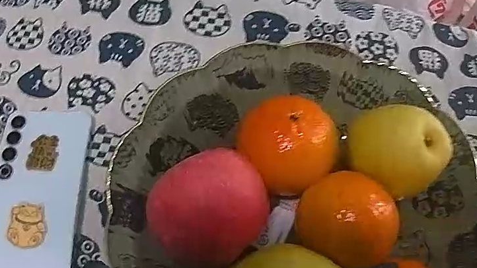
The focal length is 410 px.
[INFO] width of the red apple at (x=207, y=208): 6.9 centimeters
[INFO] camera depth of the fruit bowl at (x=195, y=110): 31.3 centimeters
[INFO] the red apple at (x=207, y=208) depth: 21.3 centimeters
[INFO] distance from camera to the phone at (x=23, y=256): 24.0 centimeters
